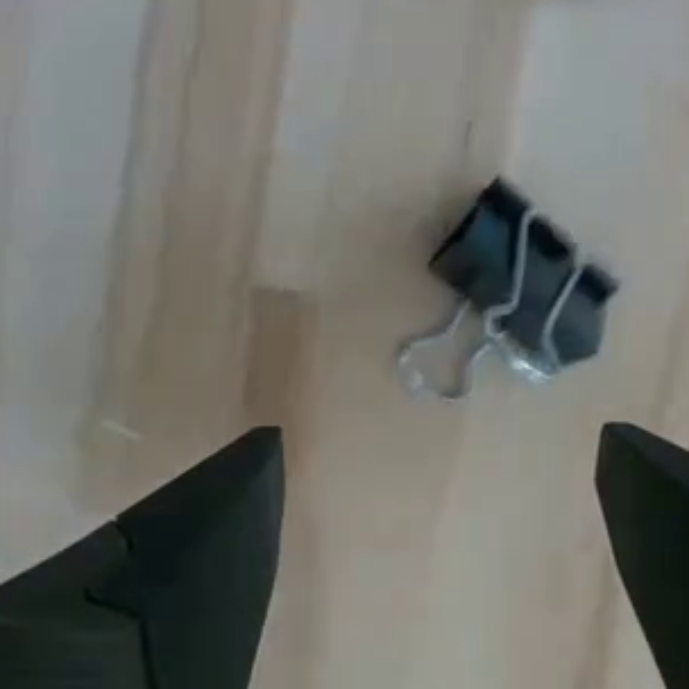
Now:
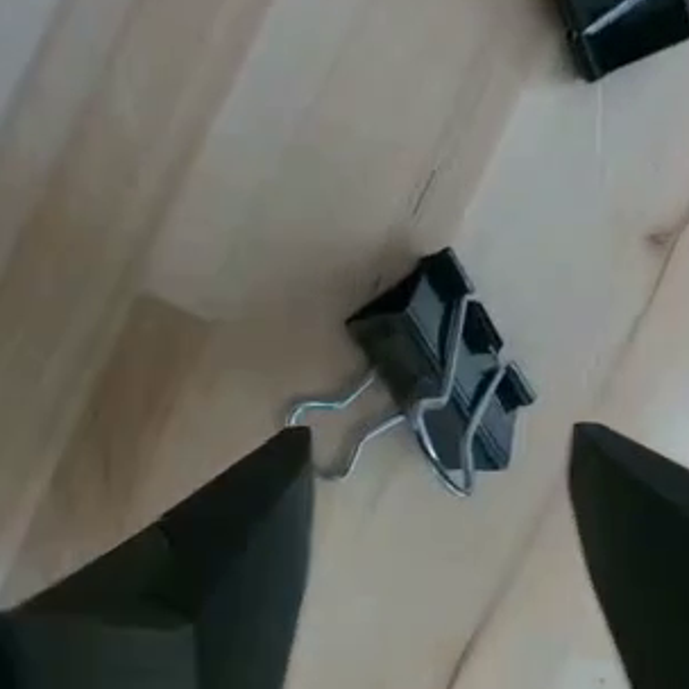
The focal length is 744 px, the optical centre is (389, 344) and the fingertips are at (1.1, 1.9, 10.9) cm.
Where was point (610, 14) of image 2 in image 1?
out of view
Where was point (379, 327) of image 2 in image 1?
[457, 261]
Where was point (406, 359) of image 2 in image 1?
[487, 283]
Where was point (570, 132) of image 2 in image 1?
[590, 35]
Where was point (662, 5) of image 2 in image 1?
out of view
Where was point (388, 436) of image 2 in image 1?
[492, 351]
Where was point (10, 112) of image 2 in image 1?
[127, 168]
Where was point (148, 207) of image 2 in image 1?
[243, 216]
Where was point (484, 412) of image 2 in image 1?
[560, 311]
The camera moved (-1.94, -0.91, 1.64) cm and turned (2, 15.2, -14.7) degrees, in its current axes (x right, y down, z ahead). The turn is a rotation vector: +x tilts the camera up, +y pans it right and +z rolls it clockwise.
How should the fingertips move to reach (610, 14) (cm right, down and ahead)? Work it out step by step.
Same point in image 1: out of view, so can't triangulate
Depth by eye ~ 12.5 cm
Right of the camera = (x - centre x) * depth / focal length = (610 - 389) * 12.5 / 744 = 3.7 cm
Down from the camera = (y - centre y) * depth / focal length = (14 - 344) * 12.5 / 744 = -5.5 cm
Offset = (right, down, depth) - fingertips = (3.7, -5.5, 12.5) - (1.1, 1.9, 10.9) = (2.6, -7.4, 1.6) cm
Between the fingers? no
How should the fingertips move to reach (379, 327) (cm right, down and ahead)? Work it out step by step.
Same point in image 1: (457, 261)
Lens distortion: small
Corrected for the turn = (457, 261) rotated by (-2, -15.2, 14.7) degrees = (276, 281)
Shift in x = 276 - 379 = -103 px
Pixels from centre = 276 - 389 = -113 px
Depth = (focal length * move right - pixels from centre * move ahead) / shift = (744 * (-1.94) - (-113) * 1.64) / (-103) = (-1443.36 - (-185.32)) / (-103) = -1258.04 / (-103) = 12.2 cm
Right of the camera = (x - centre x) * depth / focal length = (379 - 389) * 12.2 / 744 = -0.2 cm
Down from the camera = (y - centre y) * depth / focal length = (327 - 344) * 12.2 / 744 = -0.3 cm
Offset = (right, down, depth) - fingertips = (-0.2, -0.3, 12.2) - (1.1, 1.9, 10.9) = (-1.3, -2.2, 1.3) cm
Between the fingers? no
